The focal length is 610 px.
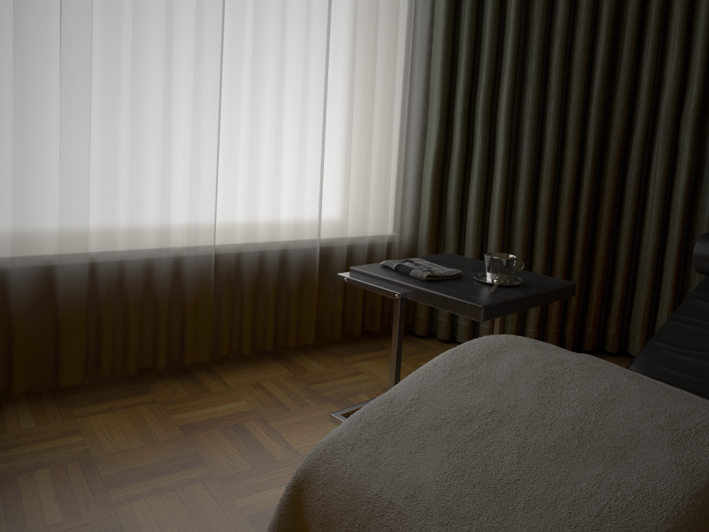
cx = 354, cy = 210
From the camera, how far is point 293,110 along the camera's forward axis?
246 centimetres

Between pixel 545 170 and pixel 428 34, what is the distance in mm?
806

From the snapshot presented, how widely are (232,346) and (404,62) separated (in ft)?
4.69

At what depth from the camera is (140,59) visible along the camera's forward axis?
2075mm

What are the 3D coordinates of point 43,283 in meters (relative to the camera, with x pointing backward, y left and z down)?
(-2.04, 1.04, 0.24)

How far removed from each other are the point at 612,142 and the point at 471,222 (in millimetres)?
690

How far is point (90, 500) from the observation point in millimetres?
1525

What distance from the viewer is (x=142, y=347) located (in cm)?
224

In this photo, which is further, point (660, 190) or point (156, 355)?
point (660, 190)

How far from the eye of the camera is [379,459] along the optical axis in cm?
106

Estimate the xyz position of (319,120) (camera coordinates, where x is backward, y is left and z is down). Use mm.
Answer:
(-2498, 143, -370)

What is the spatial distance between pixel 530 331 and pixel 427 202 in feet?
2.41

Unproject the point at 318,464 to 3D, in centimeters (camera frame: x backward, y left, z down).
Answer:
(-112, 7, 46)

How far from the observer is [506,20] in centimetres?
263

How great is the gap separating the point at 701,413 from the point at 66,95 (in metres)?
1.90

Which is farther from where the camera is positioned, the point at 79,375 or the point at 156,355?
the point at 156,355

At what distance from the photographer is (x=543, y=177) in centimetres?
267

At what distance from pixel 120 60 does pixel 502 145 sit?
1.56m

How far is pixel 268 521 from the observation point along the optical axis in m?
1.48

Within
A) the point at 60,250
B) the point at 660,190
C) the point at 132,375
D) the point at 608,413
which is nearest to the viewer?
the point at 608,413

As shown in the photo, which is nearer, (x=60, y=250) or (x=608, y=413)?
(x=608, y=413)

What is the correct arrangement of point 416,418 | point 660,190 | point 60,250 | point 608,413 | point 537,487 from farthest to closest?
1. point 660,190
2. point 60,250
3. point 416,418
4. point 608,413
5. point 537,487

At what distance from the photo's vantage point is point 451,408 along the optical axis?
3.72 ft
